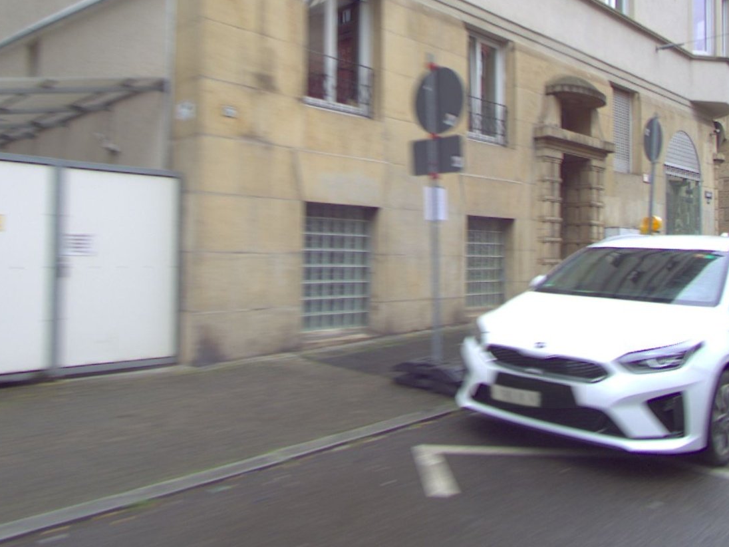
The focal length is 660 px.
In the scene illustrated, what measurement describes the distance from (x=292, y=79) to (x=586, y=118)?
744 centimetres

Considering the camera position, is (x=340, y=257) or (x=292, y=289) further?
(x=340, y=257)

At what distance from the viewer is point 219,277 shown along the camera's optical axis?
23.1 feet

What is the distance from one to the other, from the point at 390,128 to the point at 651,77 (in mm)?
9073

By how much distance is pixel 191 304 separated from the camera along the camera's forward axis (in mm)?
6947

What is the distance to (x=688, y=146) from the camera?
16.9 m

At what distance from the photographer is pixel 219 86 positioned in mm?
6972

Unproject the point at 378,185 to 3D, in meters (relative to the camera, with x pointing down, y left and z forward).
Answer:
(-1.14, -0.18, 8.90)

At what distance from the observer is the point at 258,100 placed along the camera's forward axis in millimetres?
7364

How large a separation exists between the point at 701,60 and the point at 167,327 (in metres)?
15.8

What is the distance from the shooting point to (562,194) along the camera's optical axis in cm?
1345

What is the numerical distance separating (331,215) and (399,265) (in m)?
1.29

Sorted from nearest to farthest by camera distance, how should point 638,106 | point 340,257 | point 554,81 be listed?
point 340,257, point 554,81, point 638,106

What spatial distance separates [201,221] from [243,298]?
3.23 ft

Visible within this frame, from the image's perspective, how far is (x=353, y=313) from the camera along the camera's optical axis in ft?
29.9

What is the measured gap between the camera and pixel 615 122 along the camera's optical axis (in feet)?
45.7

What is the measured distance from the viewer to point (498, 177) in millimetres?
10926

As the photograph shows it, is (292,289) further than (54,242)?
Yes

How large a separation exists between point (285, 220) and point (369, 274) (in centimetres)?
181

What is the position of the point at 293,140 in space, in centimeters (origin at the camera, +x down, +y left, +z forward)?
(-153, 85, 775)

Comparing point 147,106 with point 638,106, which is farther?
point 638,106

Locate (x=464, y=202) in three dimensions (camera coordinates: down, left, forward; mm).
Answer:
(-1048, -1508, 10282)

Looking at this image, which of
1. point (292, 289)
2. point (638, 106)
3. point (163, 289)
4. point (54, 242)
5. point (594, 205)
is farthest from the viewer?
point (638, 106)
